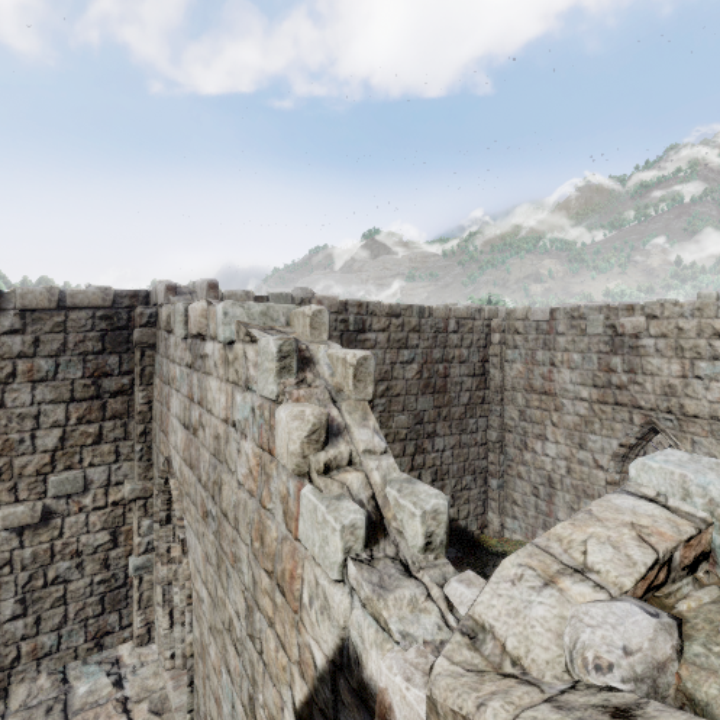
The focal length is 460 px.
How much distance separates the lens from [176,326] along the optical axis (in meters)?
6.19

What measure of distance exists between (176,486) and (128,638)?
15.7ft

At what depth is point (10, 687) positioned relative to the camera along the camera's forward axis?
8313 millimetres

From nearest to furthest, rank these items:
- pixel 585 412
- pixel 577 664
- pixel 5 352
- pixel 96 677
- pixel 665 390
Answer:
pixel 577 664 → pixel 5 352 → pixel 96 677 → pixel 665 390 → pixel 585 412

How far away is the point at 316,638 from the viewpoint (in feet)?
9.19

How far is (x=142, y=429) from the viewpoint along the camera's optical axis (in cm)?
869

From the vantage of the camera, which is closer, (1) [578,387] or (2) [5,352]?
(2) [5,352]

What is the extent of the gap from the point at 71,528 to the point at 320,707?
7741 mm

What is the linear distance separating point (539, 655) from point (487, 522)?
14.0 metres

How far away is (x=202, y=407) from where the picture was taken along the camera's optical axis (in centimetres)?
542

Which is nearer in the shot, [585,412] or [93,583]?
[93,583]

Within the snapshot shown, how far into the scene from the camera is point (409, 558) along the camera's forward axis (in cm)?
266

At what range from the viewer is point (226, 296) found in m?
9.53

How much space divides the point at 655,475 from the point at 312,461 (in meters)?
1.85

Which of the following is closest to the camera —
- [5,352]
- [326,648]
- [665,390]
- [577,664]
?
[577,664]

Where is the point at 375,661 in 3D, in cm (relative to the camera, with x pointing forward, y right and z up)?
(226, 8, -143)

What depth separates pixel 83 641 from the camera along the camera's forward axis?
8930 millimetres

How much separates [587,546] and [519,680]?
460 millimetres

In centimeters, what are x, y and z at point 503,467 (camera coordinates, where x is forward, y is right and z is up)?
(1394, 428, -319)

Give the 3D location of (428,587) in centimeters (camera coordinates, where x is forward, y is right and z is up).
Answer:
(250, 36, -120)

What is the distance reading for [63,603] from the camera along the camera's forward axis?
8705 millimetres

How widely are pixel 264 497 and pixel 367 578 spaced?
1.44 meters

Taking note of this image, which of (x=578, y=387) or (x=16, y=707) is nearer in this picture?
(x=16, y=707)
